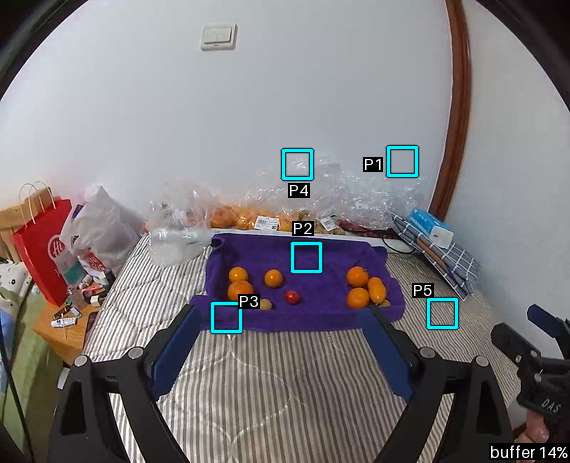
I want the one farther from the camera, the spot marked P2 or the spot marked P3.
the spot marked P2
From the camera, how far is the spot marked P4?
approx. 572 mm
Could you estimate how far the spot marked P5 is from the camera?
approx. 355 mm
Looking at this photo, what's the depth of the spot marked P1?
approx. 598 mm
